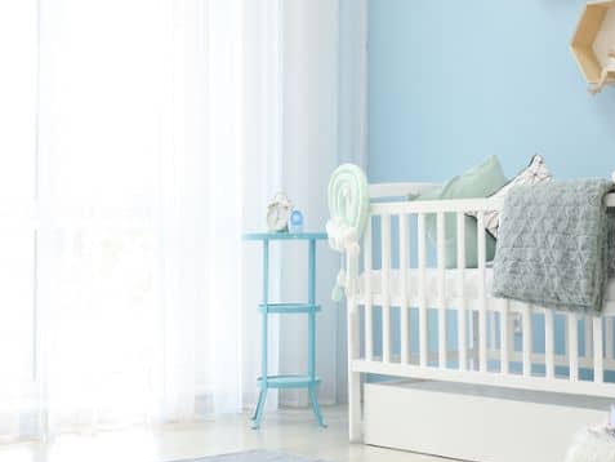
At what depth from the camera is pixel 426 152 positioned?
445 centimetres

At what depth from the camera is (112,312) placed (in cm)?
401

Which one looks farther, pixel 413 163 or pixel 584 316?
pixel 413 163

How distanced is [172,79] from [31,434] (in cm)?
121

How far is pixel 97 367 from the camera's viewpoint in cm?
395

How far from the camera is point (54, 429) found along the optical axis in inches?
151

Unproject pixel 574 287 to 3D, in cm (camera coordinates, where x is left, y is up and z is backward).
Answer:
(-64, -14, -296)

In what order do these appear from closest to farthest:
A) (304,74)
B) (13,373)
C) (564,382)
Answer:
1. (564,382)
2. (13,373)
3. (304,74)

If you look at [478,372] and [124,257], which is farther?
[124,257]

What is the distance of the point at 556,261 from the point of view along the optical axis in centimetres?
300

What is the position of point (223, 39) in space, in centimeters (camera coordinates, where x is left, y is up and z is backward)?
(29, 66, -430)

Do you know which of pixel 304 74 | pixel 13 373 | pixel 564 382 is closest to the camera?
pixel 564 382

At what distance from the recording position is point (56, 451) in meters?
3.58

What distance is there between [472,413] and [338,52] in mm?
1793

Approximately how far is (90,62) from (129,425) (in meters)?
1.16

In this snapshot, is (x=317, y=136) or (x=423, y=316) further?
(x=317, y=136)

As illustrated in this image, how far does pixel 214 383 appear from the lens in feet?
13.8

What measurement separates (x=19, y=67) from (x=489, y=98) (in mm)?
1544

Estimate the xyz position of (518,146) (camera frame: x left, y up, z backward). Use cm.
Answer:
(-70, 28, -408)

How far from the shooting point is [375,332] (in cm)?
481

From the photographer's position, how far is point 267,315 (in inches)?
165

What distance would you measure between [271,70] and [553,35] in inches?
40.5

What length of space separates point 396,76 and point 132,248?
1.21 meters
